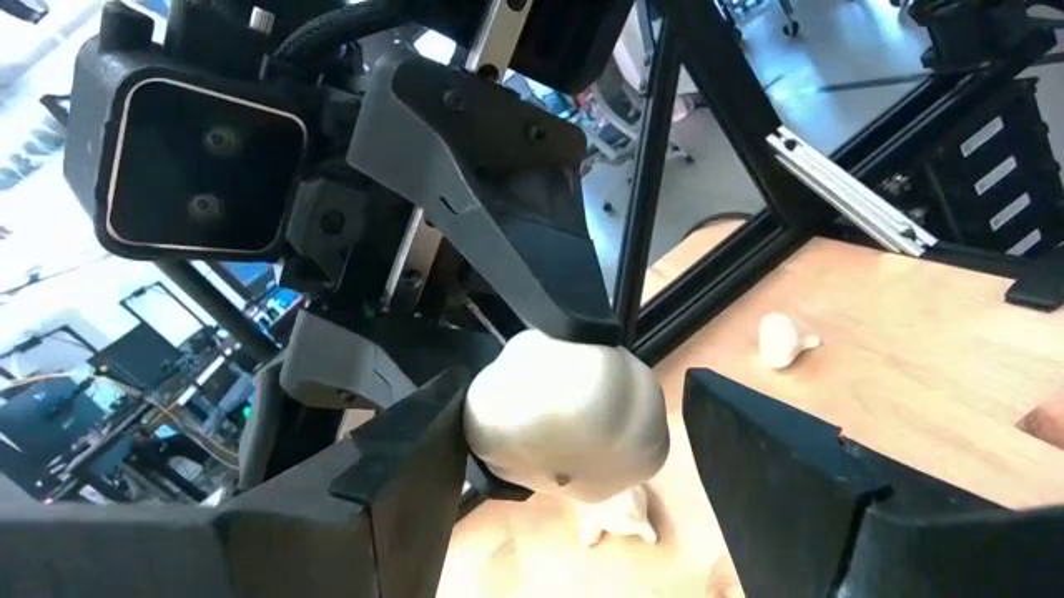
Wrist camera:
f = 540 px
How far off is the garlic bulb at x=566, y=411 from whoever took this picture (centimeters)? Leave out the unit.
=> 8.6
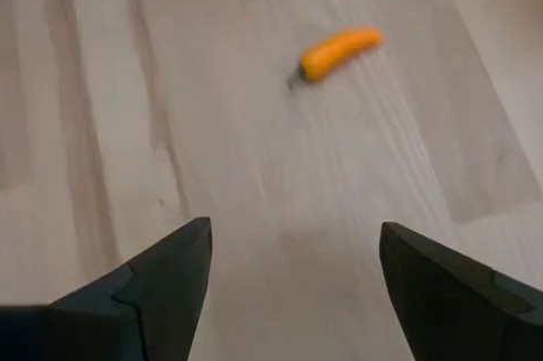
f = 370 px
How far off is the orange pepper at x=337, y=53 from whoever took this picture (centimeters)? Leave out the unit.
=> 20.7
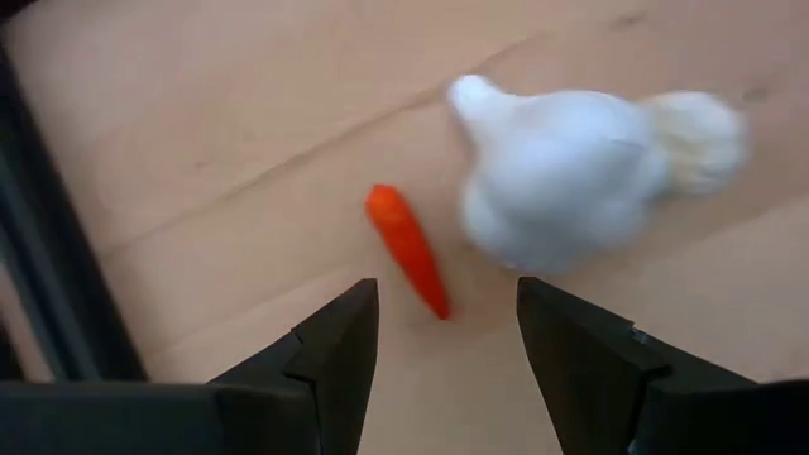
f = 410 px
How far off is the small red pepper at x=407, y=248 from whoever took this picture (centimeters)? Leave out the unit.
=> 14.7
